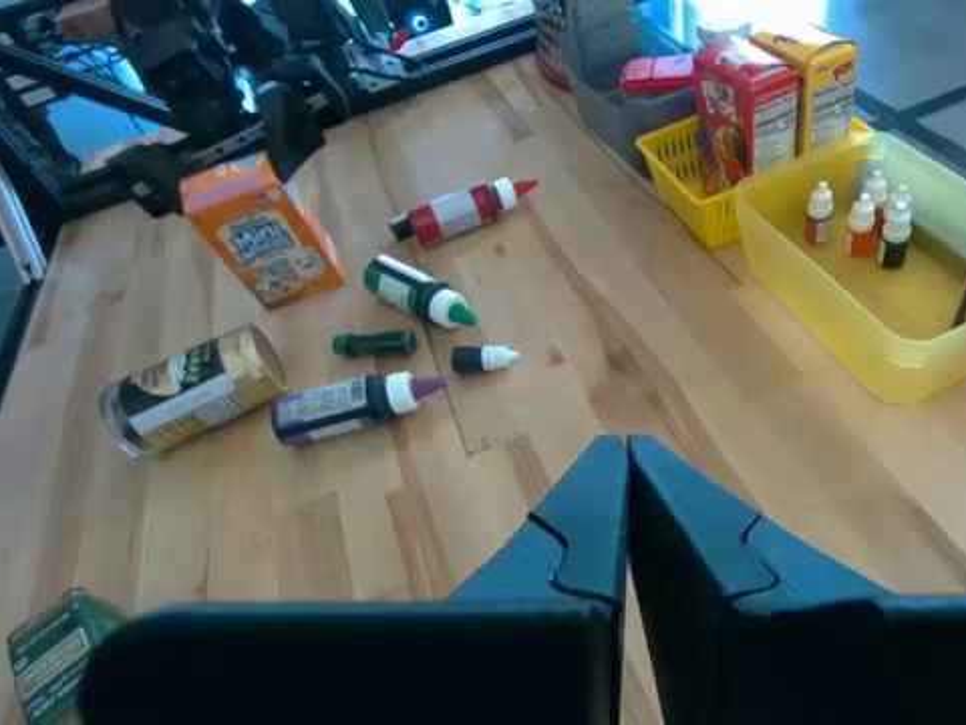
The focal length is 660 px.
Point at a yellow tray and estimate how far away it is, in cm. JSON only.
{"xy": [910, 293], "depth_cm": 44.7}
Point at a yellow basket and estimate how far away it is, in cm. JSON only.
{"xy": [669, 148], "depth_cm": 54.3}
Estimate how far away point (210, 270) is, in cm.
63.4
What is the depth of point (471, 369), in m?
0.467
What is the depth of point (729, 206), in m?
0.477
